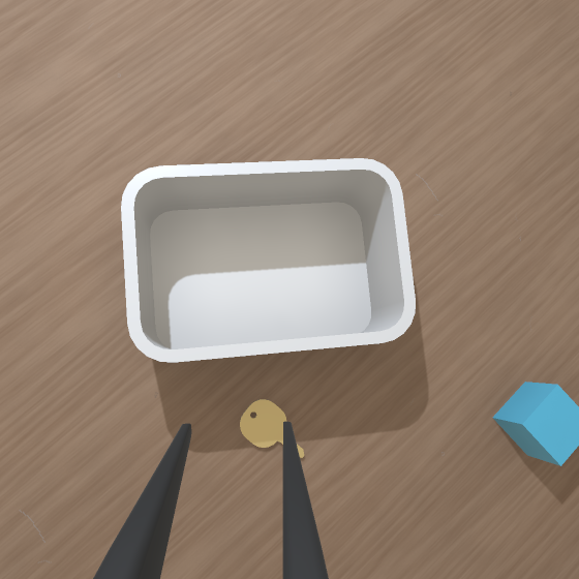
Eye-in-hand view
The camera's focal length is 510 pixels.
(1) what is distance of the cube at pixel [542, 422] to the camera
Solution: About 31.0 cm.
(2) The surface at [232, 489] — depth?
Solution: I'd say 31.3 cm.
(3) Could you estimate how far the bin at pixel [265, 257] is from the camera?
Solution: Maybe 33.2 cm.
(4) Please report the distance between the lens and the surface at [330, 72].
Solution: It's 35.8 cm away.
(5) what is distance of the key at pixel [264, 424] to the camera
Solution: Its depth is about 31.7 cm.
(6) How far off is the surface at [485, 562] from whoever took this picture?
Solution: 32.8 cm or so.
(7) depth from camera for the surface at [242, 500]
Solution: The surface at [242, 500] sits about 31.3 cm away.
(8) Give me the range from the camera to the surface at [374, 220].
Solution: 31.6 cm from the camera.
